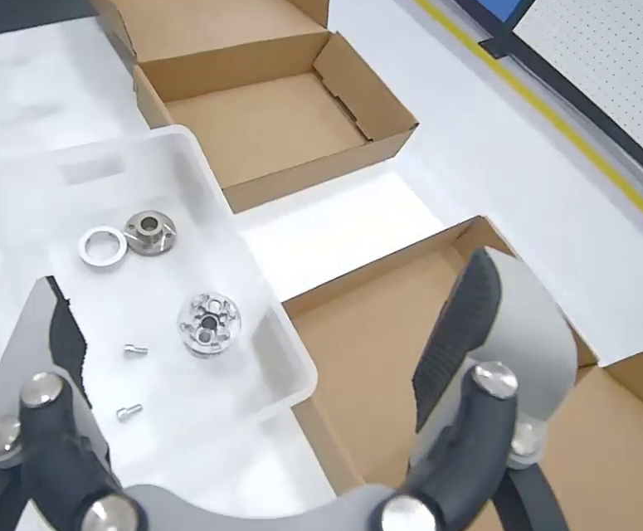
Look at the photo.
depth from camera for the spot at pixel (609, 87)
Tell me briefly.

It's 72.6 inches away.

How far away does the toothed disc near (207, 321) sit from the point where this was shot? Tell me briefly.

About 15.0 inches from the camera.

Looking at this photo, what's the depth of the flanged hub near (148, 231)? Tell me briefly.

Approximately 16.0 inches.

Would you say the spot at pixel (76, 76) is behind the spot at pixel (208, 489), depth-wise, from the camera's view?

yes

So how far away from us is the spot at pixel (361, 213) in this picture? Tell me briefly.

It's roughly 21.2 inches from the lens.

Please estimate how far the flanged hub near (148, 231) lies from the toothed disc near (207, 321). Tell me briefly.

Best guess: 4.7 inches.

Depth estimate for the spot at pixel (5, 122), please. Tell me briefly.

It's roughly 16.5 inches from the lens.

